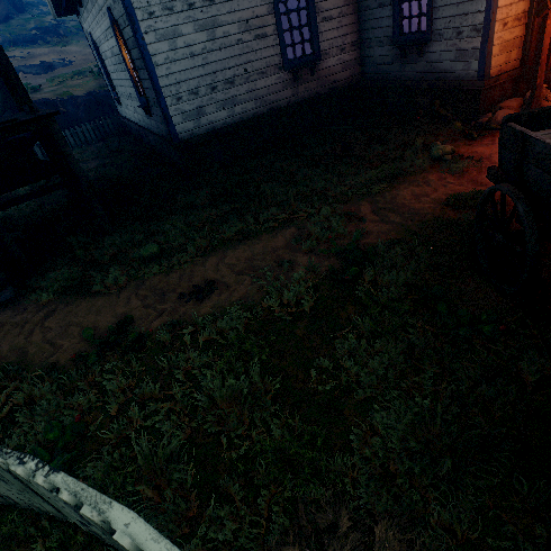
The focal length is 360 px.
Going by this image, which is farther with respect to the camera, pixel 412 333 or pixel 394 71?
pixel 394 71

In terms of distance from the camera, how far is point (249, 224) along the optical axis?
22.0ft

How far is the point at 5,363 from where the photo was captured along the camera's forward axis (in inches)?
185

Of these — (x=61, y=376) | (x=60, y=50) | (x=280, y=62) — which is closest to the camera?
(x=61, y=376)

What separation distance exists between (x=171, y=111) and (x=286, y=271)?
598cm

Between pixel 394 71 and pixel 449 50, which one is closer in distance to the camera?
pixel 449 50

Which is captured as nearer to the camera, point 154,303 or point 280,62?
point 154,303

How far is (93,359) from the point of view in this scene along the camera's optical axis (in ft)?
13.7

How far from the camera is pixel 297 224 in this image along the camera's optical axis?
632cm

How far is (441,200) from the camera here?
5.94 m

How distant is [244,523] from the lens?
103 inches

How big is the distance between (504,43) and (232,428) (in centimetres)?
931

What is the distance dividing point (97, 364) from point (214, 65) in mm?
7724

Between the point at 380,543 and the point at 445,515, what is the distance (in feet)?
1.63

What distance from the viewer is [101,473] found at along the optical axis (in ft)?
10.1

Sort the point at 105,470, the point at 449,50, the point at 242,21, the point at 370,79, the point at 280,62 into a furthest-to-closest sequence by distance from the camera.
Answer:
1. the point at 370,79
2. the point at 280,62
3. the point at 242,21
4. the point at 449,50
5. the point at 105,470

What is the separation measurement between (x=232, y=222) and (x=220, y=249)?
31.7 inches

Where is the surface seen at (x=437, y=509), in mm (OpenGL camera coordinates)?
(1113, -1607, -2439)

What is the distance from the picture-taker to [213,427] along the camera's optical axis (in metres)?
3.29

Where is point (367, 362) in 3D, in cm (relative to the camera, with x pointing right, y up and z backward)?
(91, -87, -355)

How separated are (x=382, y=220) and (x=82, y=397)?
4.81m

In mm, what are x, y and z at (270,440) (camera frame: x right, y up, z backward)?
(-44, -1431, -3100)

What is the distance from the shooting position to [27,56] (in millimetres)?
28310
